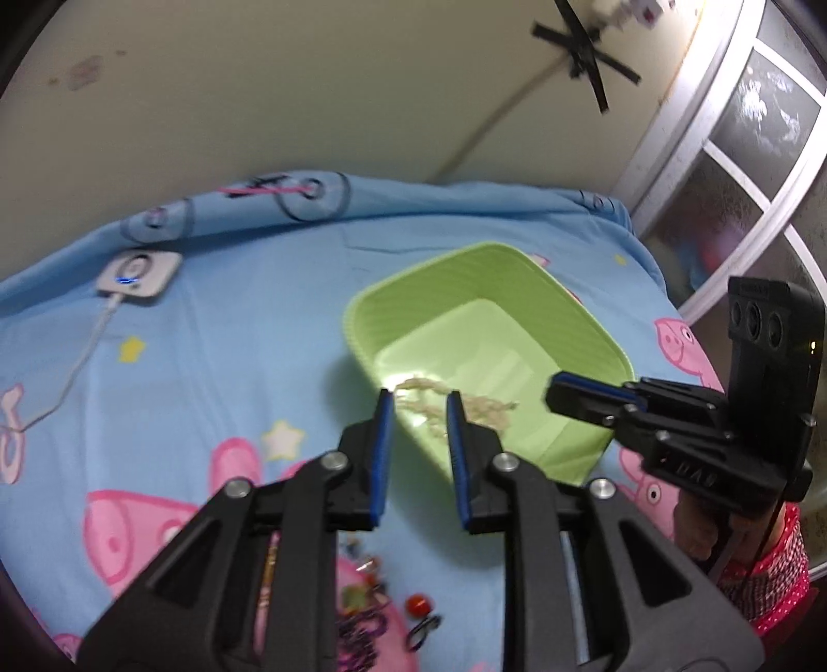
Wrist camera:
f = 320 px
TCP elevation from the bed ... 0.078 metres
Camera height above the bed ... 0.203 metres
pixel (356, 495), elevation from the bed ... 0.120 metres
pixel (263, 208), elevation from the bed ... 0.032 metres
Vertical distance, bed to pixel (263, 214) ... 0.026 metres
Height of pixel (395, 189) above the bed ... 0.036 metres
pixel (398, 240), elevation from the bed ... 0.000 metres
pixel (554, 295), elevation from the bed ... 0.040 metres
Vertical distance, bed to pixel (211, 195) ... 0.047 metres
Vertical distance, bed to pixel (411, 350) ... 0.000 metres
